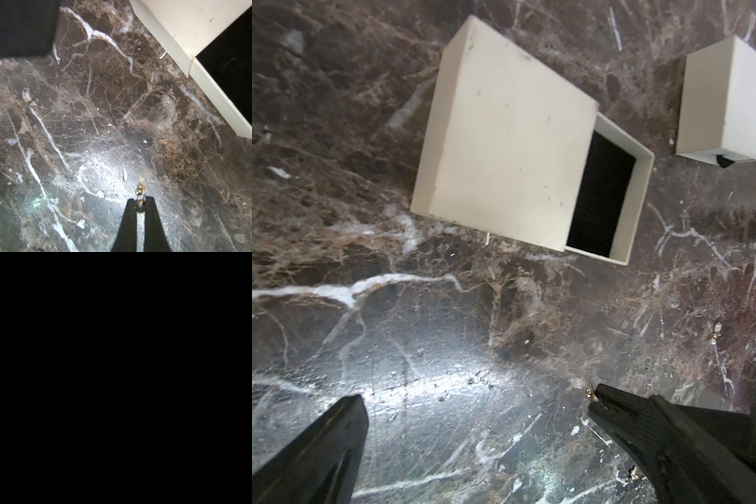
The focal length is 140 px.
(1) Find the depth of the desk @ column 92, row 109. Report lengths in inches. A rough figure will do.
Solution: 6 in from the camera.
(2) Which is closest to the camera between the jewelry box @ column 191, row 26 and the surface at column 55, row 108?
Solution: The jewelry box @ column 191, row 26, by the look of it.
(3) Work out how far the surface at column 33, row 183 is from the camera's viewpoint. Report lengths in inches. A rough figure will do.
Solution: That's 7 in.
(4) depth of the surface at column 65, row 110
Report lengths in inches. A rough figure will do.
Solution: Roughly 6 in.
